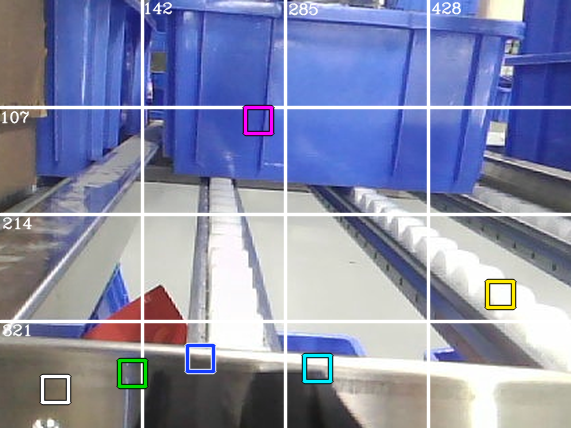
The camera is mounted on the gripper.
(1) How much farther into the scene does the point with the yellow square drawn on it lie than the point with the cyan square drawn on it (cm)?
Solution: 19.3 cm
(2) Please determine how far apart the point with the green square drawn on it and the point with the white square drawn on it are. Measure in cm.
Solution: 2.1 cm
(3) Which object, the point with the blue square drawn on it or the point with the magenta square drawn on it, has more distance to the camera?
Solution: The point with the magenta square drawn on it
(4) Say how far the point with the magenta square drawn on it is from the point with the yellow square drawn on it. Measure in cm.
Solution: 37.6 cm
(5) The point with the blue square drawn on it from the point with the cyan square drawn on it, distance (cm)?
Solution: 3.0 cm
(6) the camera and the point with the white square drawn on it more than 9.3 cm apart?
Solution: Yep
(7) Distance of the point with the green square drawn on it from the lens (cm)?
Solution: 17.7 cm
